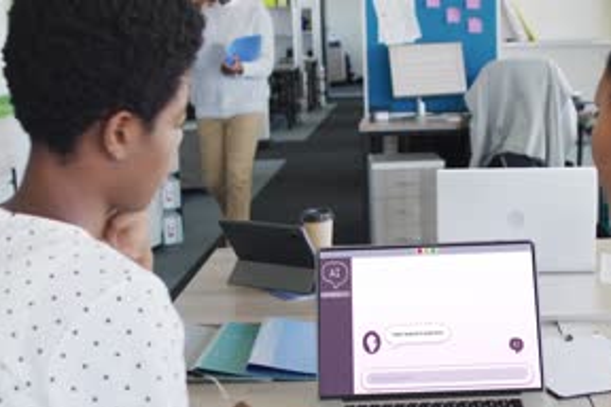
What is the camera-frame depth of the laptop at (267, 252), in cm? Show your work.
Edge pixels: (228, 278), (316, 278)
True span across the view ≈ 19.3 cm
Span in pixels = 316 - 228 = 88 px
Focal length ≈ 1080 px
Distance from the camera = focal length × true span / span in pixels = 1080 × 19.3 / 88 = 236.9 cm
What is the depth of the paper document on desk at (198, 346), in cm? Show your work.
Edge pixels: (191, 324), (191, 370)
True span across the view ≈ 8.8 cm
Span in pixels = 370 - 324 = 46 px
Distance from the camera = focal length × true span / span in pixels = 1080 × 8.8 / 46 = 206.6 cm
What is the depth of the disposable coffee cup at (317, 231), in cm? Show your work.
Edge pixels: (317, 207), (317, 250)
True span across the view ≈ 9.5 cm
Span in pixels = 250 - 207 = 43 px
Distance from the camera = focal length × true span / span in pixels = 1080 × 9.5 / 43 = 238.6 cm
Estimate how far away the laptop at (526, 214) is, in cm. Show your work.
Edge pixels: (435, 218), (598, 218)
True span across the view ≈ 36.0 cm
Span in pixels = 598 - 435 = 163 px
Distance from the camera = focal length × true span / span in pixels = 1080 × 36.0 / 163 = 238.5 cm
